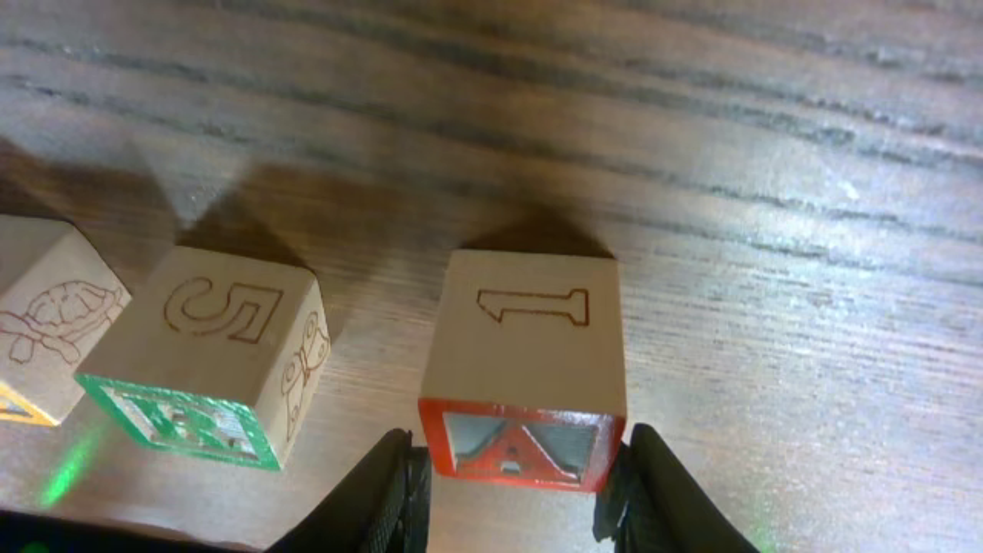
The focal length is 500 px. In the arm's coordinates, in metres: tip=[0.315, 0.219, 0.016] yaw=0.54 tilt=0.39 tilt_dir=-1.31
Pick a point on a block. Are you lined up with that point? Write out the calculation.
Block: at (524, 409)
Spot straight below the gripper: (486, 458)
Gap right in the image: about 0.007 m
Gap up in the image: about 0.025 m
Image right, in the arm's axes = (cos(yaw), sin(yaw)) = (cos(0.54), sin(0.54)) = (0.858, 0.514)
Image up, in the arm's axes = (-sin(yaw), cos(yaw)) = (-0.514, 0.858)
Move = gap right * image right + gap up * image up = 0.007 * (0.858, 0.514) + 0.025 * (-0.514, 0.858) = (-0.007, 0.025) m
Target = tip + move = (0.315, 0.219) + (-0.007, 0.025) = (0.308, 0.244) m
Distance to move = sqrt((-0.007)^2 + 0.025^2) = 0.026 m
Lined up (within 0.02 m)? 0.026 >= 0.02, so no
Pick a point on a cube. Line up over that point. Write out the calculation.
Cube: at (63, 292)
Spot straight below the gripper: (486, 458)
Gap right in the image: about -0.086 m
Gap up in the image: about 0.019 m
Image right, in the arm's axes = (cos(yaw), sin(yaw)) = (cos(0.54), sin(0.54)) = (0.858, 0.514)
Image up, in the arm's axes = (-sin(yaw), cos(yaw)) = (-0.514, 0.858)
Move = gap right * image right + gap up * image up = -0.086 * (0.858, 0.514) + 0.019 * (-0.514, 0.858) = (-0.084, -0.028) m
Target = tip + move = (0.315, 0.219) + (-0.084, -0.028) = (0.231, 0.191) m
Distance to move = sqrt((-0.084)^2 + (-0.028)^2) = 0.089 m
Lined up to begin with (within 0.02 m)? 0.089 >= 0.02, so no
